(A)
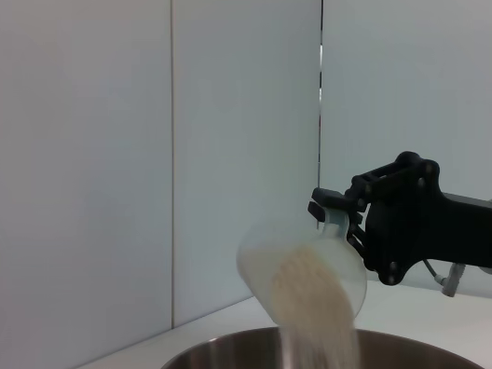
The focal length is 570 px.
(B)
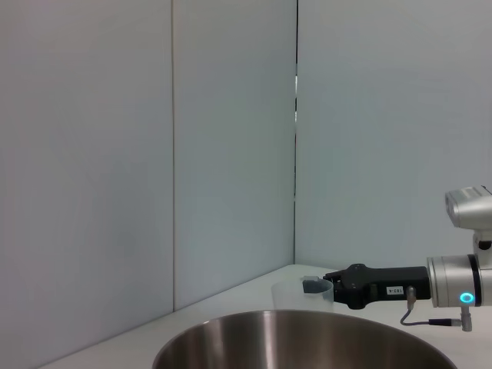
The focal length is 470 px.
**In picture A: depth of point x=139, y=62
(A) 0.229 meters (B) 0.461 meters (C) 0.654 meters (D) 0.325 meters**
C

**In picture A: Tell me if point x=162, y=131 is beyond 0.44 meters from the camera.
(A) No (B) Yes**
B

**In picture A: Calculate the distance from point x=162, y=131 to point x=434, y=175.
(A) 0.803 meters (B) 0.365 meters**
B

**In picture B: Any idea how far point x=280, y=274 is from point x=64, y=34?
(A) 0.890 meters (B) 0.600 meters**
B

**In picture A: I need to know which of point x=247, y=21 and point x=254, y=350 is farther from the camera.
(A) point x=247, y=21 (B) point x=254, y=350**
A

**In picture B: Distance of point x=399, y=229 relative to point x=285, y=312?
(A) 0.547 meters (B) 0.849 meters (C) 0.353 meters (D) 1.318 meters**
A

